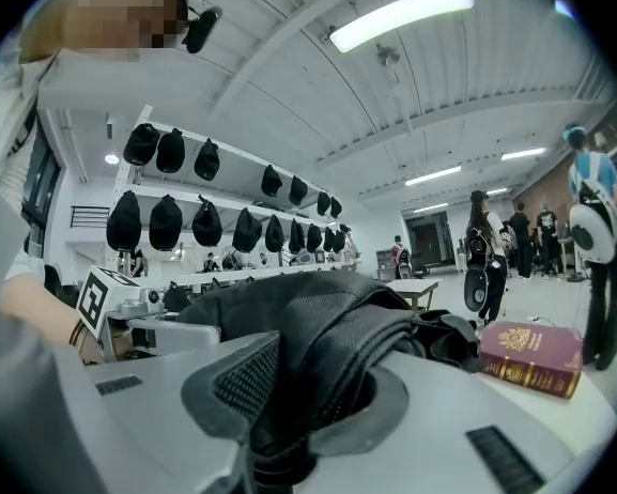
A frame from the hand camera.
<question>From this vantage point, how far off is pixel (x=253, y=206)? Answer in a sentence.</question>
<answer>That's 1.02m.</answer>
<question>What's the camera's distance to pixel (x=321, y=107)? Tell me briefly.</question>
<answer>About 1.67m from the camera.</answer>
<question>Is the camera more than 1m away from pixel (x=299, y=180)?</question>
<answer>Yes</answer>
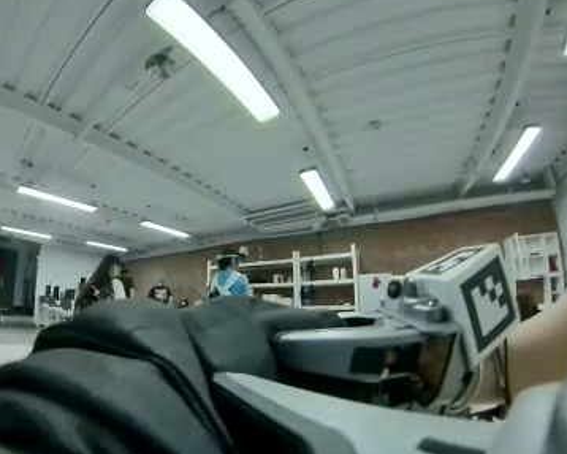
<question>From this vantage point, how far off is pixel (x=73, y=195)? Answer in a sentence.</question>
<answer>That's 3.04m.</answer>
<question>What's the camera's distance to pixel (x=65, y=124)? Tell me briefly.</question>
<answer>About 1.61m from the camera.</answer>
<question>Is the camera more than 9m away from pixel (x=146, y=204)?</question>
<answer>No</answer>
